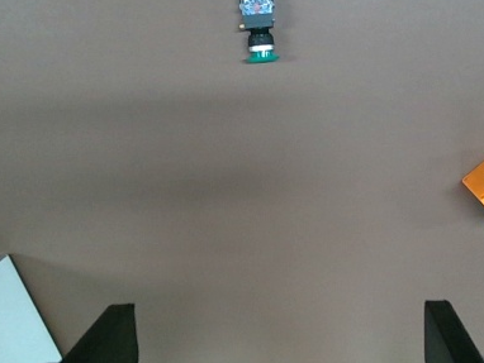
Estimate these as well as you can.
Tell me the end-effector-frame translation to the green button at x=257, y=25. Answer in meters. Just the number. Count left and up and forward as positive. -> [0.05, 0.13, 0.40]
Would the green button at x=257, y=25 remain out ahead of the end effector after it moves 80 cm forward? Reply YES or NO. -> NO.
